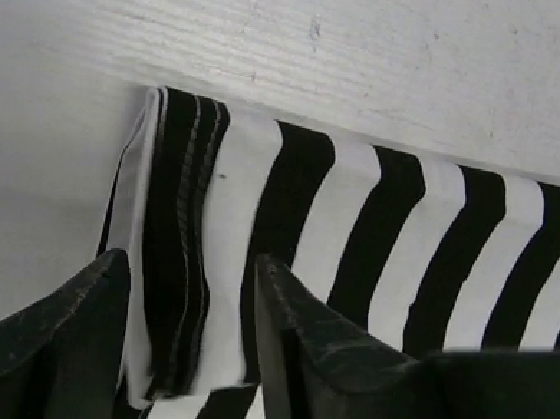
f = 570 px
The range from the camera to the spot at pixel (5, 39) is 14.8 centimeters.
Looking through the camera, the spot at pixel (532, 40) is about 21.8 centimeters away.
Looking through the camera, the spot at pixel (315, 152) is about 18.1 centimeters away.
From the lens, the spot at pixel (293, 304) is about 11.0 centimeters away.
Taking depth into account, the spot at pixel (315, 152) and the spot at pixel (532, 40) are 9.9 centimeters apart.
